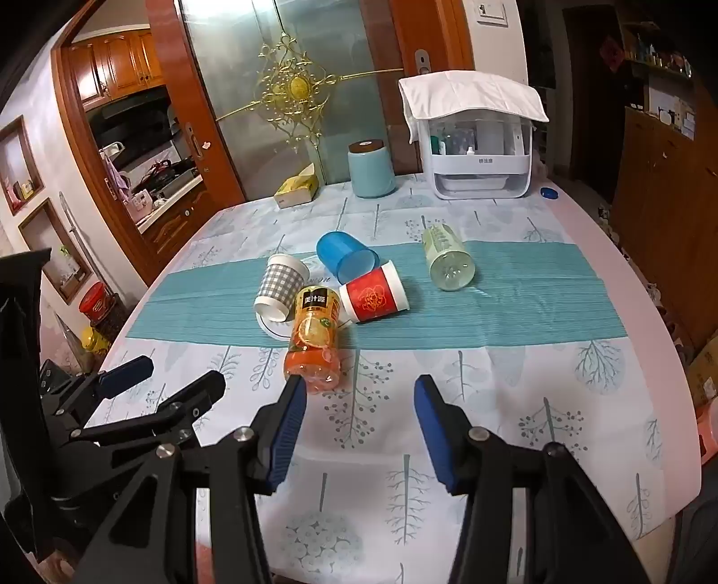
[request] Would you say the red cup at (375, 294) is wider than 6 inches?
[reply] No
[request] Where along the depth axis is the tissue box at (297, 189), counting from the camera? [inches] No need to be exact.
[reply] 27
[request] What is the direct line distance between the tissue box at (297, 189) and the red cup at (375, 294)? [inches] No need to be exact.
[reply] 19
